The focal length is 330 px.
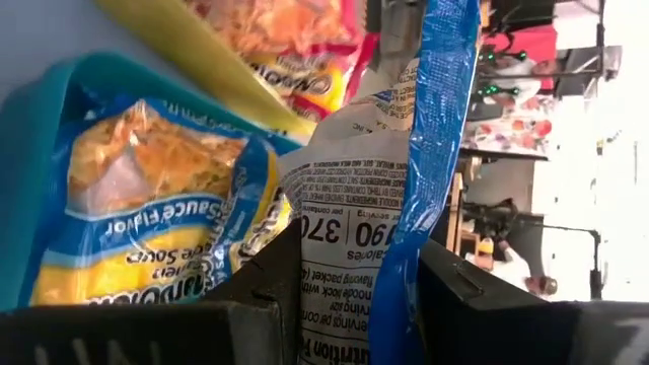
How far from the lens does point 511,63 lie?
3.400 m

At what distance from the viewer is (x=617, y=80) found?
344.7 centimetres

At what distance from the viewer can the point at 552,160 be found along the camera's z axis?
3860 mm

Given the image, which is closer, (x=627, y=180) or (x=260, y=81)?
(x=260, y=81)

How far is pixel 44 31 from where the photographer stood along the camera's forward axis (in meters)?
0.163

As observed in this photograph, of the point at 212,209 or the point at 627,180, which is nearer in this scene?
the point at 212,209

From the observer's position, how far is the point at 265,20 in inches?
8.14

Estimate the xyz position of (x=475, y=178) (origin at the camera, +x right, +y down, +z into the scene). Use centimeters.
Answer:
(201.8, -2.4, 439.5)

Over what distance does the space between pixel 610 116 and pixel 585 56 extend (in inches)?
27.79

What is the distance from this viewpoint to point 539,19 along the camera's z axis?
329.4 cm

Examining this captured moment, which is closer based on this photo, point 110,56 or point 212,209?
point 110,56

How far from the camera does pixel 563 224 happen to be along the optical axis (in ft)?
11.845

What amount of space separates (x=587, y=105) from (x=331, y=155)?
15.567 feet

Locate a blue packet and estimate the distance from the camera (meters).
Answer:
[426,152], 0.078 meters

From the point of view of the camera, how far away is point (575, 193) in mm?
3640

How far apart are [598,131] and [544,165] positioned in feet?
2.046

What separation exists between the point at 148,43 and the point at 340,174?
18.2 centimetres

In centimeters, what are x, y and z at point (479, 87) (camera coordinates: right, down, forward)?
(166.6, -99.9, 352.6)
